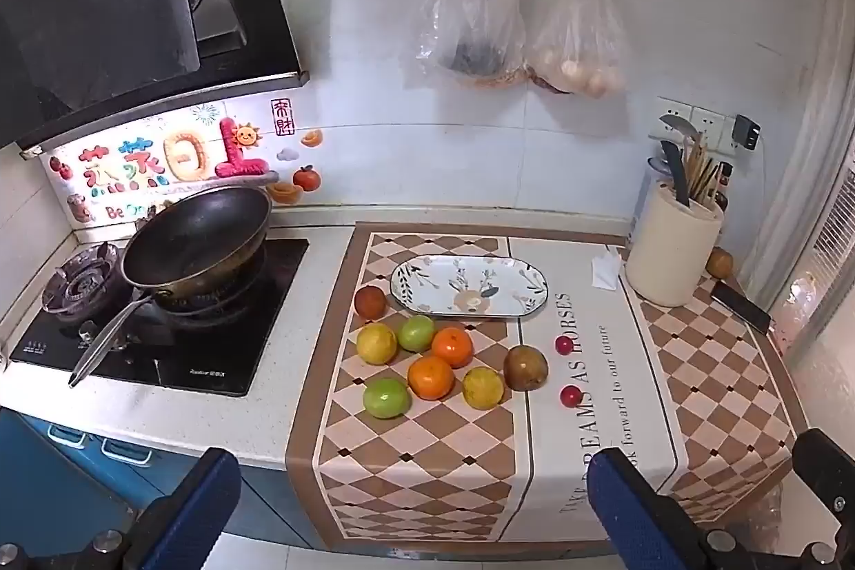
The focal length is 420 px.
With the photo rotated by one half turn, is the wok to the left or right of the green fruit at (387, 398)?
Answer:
right
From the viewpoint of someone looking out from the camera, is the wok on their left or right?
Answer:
left
